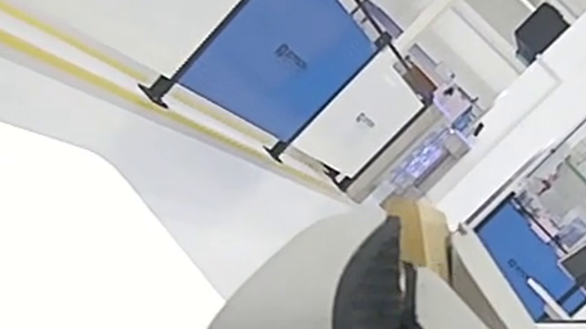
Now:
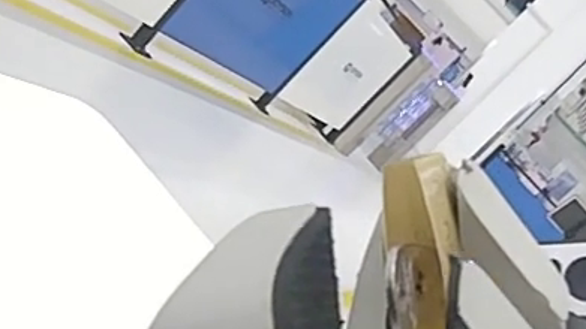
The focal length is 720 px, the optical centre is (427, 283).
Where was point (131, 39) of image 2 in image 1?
[149, 90]
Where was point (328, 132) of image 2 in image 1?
[341, 179]
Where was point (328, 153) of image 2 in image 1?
[341, 200]
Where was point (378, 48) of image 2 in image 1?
[390, 98]
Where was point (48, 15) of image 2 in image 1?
[70, 67]
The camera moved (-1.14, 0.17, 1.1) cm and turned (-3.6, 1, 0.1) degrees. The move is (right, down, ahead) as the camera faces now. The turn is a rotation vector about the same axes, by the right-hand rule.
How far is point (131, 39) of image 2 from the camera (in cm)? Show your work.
Match in image 1: (149, 90)
Lens distortion: small
With the camera's turn undone = (149, 90) rotated by (3.6, -1, -0.1) degrees = (129, 40)
Parallax in x = 129 - 131 = -2 px, too small to triangulate
Depth by eye ~ 338.7 cm
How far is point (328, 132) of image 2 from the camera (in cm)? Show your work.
Match in image 1: (341, 179)
Lens distortion: small
With the camera's turn undone = (341, 179) rotated by (3.6, -1, -0.1) degrees = (327, 132)
Parallax in x = 327 - 328 = -1 px, too small to triangulate
Depth by eye ~ 556.1 cm
